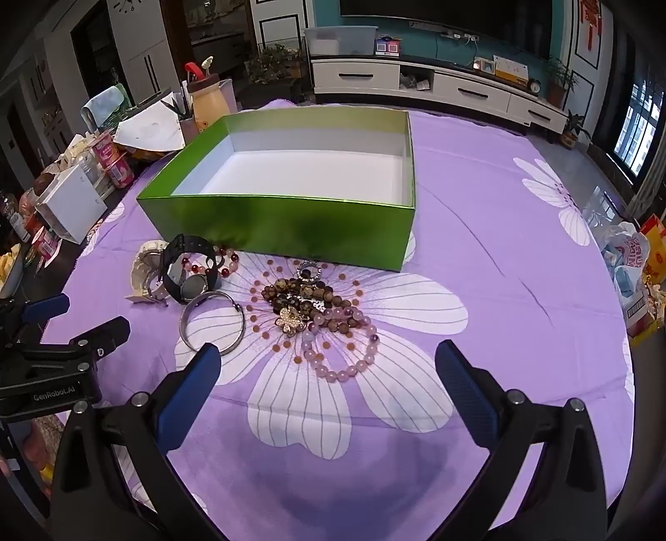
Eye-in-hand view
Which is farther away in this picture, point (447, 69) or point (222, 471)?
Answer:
Point (447, 69)
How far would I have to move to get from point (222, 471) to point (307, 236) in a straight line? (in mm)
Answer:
Around 201 mm
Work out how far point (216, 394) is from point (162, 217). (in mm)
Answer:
Around 188 mm
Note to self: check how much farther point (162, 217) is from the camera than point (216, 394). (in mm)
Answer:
Around 60 mm
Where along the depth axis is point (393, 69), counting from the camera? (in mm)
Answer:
Around 1285 mm
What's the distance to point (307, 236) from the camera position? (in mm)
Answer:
Around 208 mm
